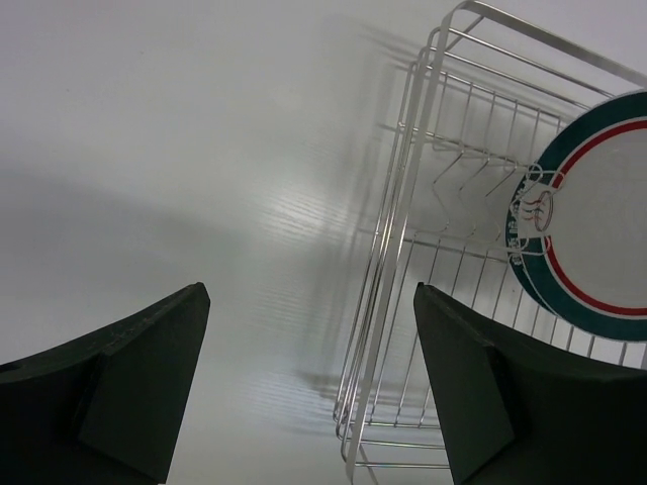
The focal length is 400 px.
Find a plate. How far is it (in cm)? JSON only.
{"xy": [578, 207], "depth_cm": 36.2}
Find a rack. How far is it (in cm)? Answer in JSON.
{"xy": [495, 85], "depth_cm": 43.3}
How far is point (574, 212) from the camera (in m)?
0.365
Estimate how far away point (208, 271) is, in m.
0.365
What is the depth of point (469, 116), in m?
0.428
